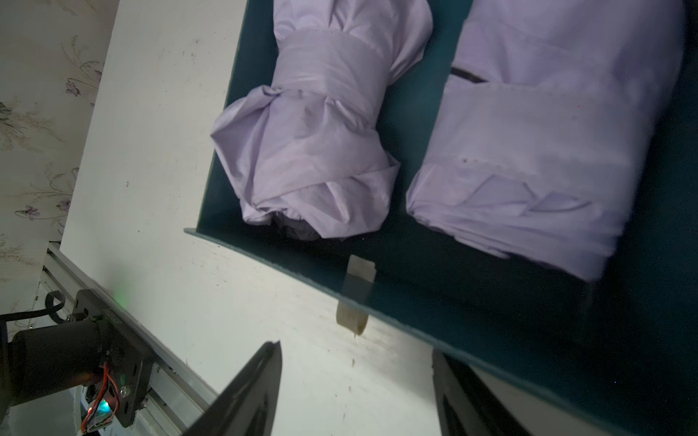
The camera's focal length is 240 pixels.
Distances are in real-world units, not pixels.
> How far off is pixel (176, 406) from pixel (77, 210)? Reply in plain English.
My estimate is 37.7 centimetres.
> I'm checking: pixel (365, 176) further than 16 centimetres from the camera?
No.
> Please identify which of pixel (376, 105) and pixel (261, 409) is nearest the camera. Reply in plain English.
Pixel (261, 409) is nearer the lens.
